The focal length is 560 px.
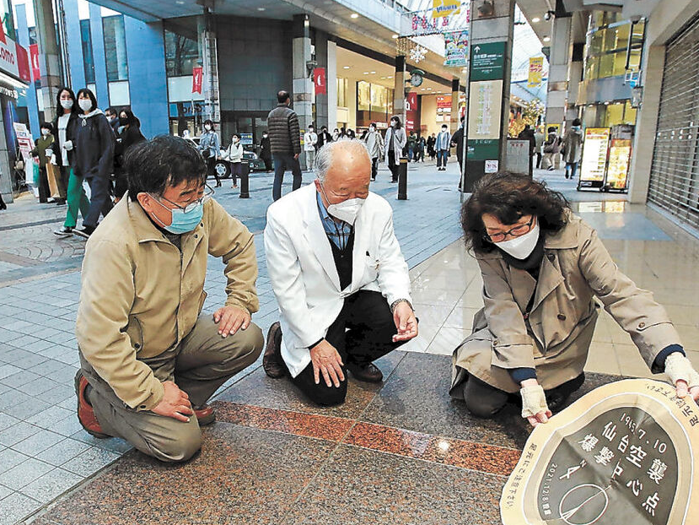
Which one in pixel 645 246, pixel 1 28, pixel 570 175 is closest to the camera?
pixel 645 246

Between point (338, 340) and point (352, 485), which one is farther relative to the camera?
point (338, 340)

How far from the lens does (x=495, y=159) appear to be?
10640mm

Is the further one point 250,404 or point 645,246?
point 645,246

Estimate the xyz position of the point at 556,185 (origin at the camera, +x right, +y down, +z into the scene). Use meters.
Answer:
(5.93, -2.20, 16.12)

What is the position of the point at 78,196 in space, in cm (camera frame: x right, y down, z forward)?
(-350, -85, 720)

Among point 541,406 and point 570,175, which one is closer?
point 541,406

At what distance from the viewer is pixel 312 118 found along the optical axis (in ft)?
77.1

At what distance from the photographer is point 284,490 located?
6.74 feet

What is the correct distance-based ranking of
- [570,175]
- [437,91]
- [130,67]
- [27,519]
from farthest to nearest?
[437,91] → [130,67] → [570,175] → [27,519]

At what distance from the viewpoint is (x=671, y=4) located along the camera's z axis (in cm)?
879

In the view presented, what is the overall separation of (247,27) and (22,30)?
9.58 m

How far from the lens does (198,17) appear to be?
2124cm

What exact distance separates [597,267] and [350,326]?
126 centimetres

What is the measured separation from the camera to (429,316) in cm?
412

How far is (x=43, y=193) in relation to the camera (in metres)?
11.6

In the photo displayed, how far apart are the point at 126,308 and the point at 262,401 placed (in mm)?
995

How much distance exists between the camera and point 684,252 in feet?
20.7

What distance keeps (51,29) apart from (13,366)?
50.2ft

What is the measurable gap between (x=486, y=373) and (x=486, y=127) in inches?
349

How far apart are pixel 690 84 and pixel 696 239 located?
2.94m

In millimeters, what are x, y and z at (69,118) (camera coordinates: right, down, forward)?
(-3447, -1766, 6858)

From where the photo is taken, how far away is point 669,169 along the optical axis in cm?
950
